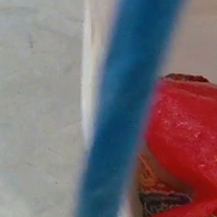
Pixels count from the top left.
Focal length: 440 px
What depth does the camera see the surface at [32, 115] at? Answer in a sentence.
The camera is separated from the surface at [32, 115] by 39.2 centimeters.
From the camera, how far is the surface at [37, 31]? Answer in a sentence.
The estimated depth of the surface at [37, 31] from the camera is 40.7 centimeters.
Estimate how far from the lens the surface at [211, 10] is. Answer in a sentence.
The distance between the lens and the surface at [211, 10] is 40.1 centimeters.
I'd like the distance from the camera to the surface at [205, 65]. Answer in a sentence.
The z-distance from the camera to the surface at [205, 65] is 39.8 centimeters.
